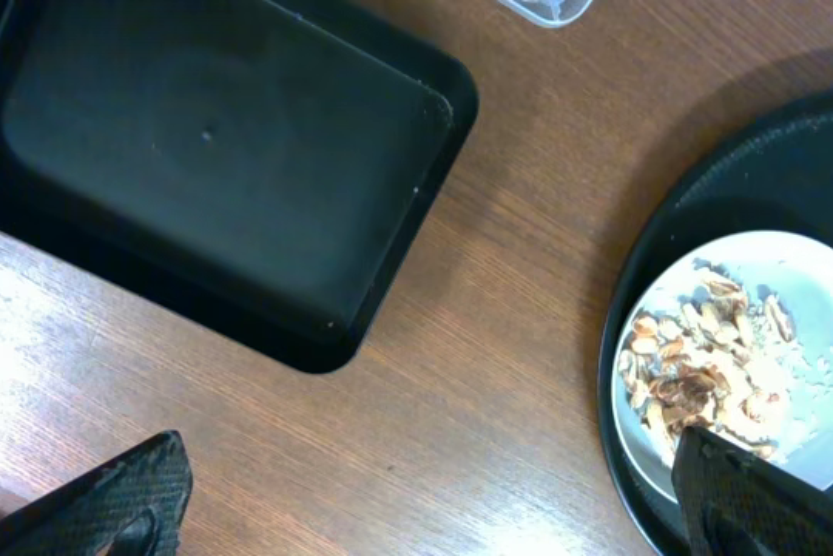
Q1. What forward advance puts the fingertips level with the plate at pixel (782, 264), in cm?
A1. about 22.4 cm

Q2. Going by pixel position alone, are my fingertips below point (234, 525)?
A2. no

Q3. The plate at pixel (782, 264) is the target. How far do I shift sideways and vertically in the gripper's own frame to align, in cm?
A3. 22.5 cm to the right / 6.1 cm down

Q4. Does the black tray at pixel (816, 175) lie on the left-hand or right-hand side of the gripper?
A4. right

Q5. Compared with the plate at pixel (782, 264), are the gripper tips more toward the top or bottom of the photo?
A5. bottom

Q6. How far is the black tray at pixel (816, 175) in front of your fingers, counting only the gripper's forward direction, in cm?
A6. about 25.2 cm

